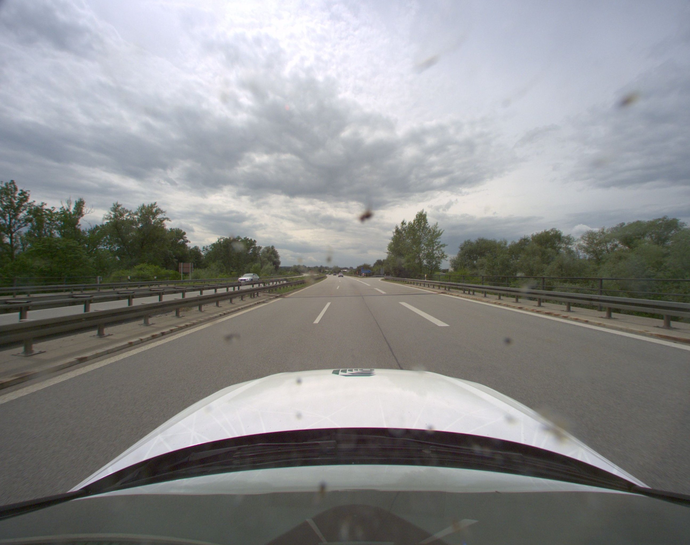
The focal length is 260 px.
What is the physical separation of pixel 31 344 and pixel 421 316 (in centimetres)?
936

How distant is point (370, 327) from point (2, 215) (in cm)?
6842

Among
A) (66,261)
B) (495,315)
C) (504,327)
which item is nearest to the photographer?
(504,327)

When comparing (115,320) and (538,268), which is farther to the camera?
(538,268)

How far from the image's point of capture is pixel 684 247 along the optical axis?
28313 mm

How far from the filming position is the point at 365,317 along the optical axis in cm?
903

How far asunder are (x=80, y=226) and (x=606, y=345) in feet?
281

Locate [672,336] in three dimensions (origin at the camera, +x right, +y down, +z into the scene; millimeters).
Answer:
(6596, 1319, 5286)

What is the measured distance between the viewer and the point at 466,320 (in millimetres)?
8033

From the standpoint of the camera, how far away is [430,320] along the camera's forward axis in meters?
8.14

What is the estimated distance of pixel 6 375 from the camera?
3900mm

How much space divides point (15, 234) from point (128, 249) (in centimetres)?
1574

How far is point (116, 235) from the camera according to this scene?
55.6m

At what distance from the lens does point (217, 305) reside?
11.8 meters

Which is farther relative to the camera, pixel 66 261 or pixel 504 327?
pixel 66 261

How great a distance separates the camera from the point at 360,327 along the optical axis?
7477 mm

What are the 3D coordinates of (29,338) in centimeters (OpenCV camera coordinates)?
(-546, 113, 440)

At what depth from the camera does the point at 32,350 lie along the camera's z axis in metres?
4.73

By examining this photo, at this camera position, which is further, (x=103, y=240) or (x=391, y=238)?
(x=103, y=240)

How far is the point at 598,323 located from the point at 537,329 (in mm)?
1891

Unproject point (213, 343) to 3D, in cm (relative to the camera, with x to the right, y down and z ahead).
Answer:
(-317, 166, 601)

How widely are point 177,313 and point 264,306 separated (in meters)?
4.24

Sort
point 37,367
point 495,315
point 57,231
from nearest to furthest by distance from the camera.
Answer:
point 37,367 < point 495,315 < point 57,231
